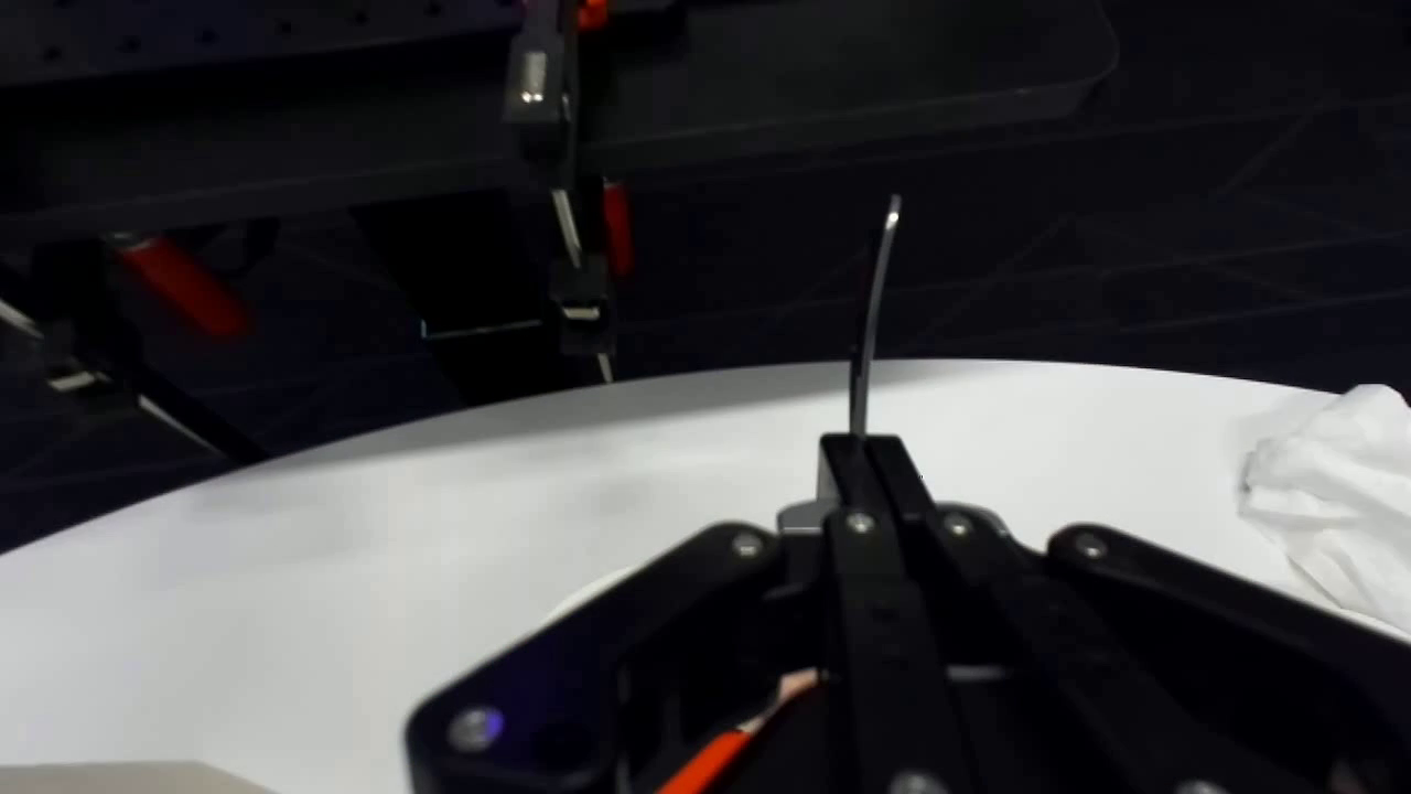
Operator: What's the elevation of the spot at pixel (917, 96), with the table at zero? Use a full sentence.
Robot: Relative to the table, the height of the spot at pixel (917, 96) is 0.146 m.
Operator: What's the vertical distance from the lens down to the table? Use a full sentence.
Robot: The camera is 0.365 m above the table.
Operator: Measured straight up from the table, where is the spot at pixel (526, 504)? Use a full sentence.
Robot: The spot at pixel (526, 504) is 0.000 m above the table.
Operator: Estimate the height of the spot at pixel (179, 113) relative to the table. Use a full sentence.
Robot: Relative to the table, the height of the spot at pixel (179, 113) is 0.142 m.
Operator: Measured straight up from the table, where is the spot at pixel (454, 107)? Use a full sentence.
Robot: The spot at pixel (454, 107) is 0.143 m above the table.
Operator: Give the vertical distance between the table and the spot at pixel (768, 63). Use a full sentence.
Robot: Relative to the table, the height of the spot at pixel (768, 63) is 0.146 m.
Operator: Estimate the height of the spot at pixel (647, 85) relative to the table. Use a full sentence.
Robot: The spot at pixel (647, 85) is 0.145 m above the table.
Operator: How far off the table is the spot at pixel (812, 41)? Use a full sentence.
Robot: Measured up from the table, the spot at pixel (812, 41) is at 0.146 m.
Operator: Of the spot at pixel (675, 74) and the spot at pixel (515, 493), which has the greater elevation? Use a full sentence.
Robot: The one that's higher is the spot at pixel (675, 74).
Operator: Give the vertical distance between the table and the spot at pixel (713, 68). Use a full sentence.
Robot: The spot at pixel (713, 68) is 0.145 m above the table.
